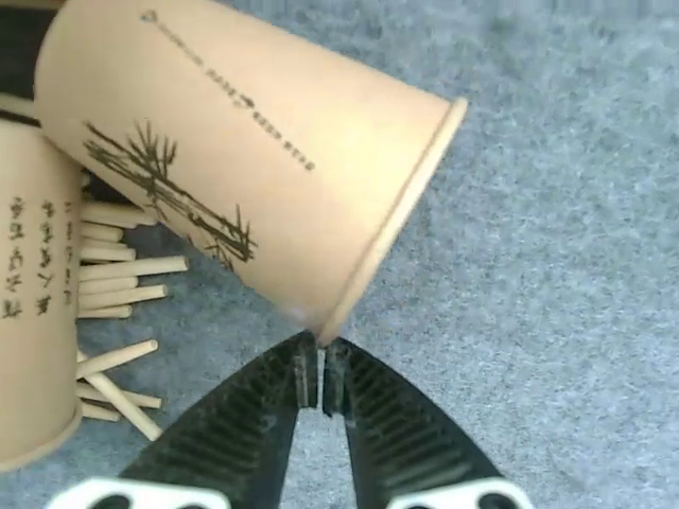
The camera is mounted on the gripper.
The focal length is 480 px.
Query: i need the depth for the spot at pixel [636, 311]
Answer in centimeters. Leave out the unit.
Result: 18.4
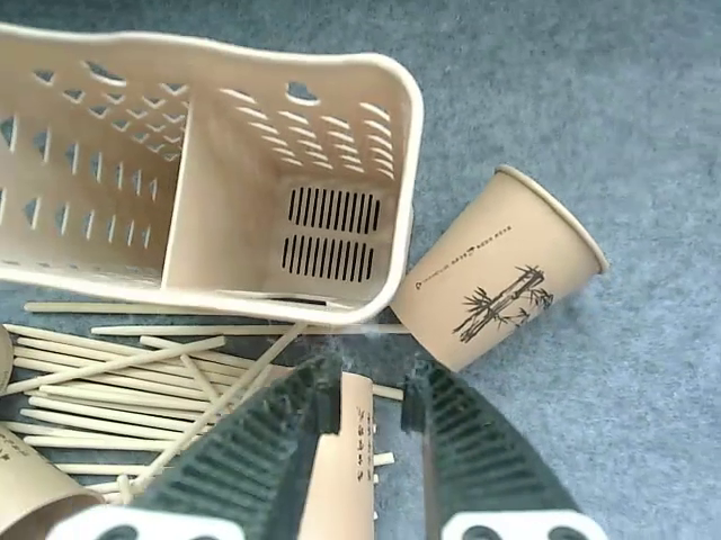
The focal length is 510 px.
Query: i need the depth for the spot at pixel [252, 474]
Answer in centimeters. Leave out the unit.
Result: 8.7
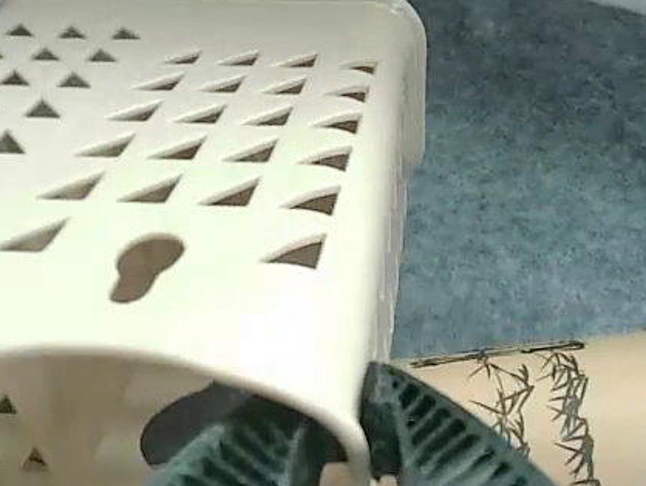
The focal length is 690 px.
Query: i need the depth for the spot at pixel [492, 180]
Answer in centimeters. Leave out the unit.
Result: 28.4
